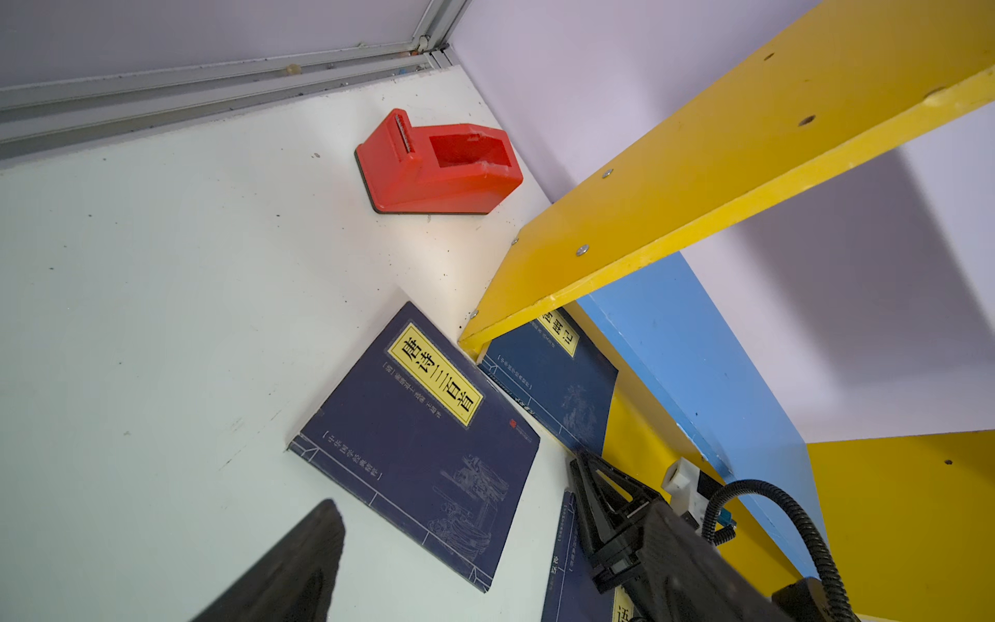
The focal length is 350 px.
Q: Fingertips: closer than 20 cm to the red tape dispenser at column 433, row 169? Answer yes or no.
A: no
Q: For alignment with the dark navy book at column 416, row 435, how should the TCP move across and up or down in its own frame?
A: left by 6.2 cm, then down by 11.9 cm
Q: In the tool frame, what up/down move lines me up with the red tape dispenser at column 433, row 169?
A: up by 5.8 cm
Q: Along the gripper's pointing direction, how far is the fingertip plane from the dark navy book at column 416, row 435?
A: about 15.0 cm
